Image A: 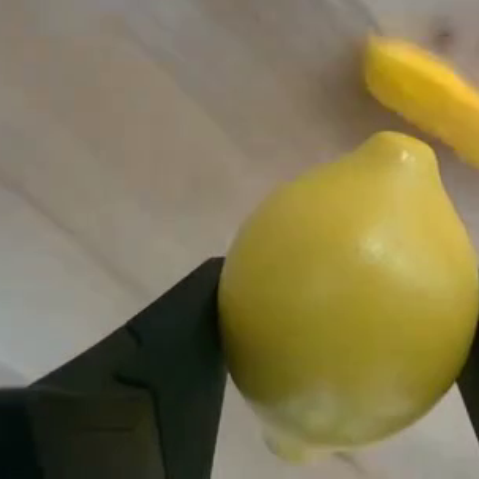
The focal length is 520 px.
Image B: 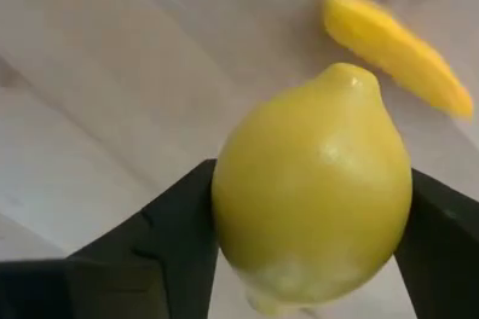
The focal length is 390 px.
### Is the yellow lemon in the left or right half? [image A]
right

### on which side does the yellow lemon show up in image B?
right

